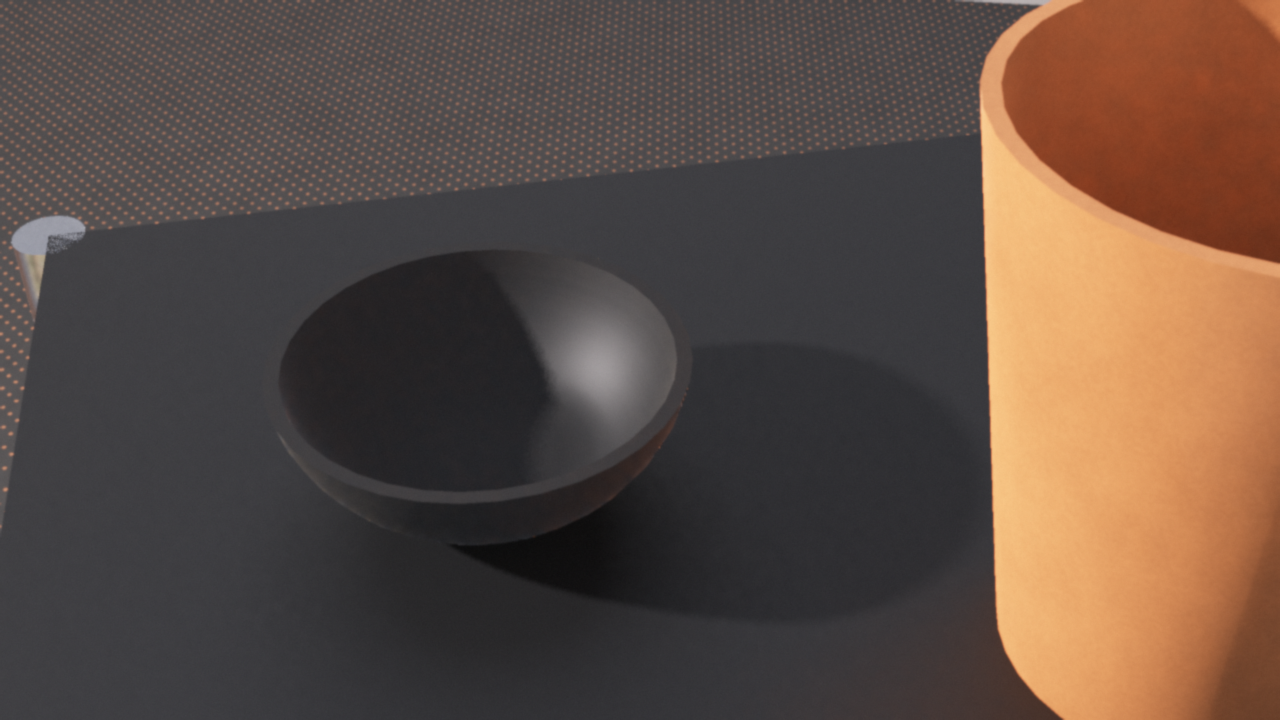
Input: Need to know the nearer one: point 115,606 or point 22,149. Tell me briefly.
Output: Point 115,606 is closer.
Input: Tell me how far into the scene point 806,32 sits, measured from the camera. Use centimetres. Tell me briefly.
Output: Looks like 272.6 centimeters.
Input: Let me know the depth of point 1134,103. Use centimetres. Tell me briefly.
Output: Point 1134,103 sits about 29.1 centimeters away.
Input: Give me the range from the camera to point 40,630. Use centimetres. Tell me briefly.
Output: Roughly 31.7 centimeters.
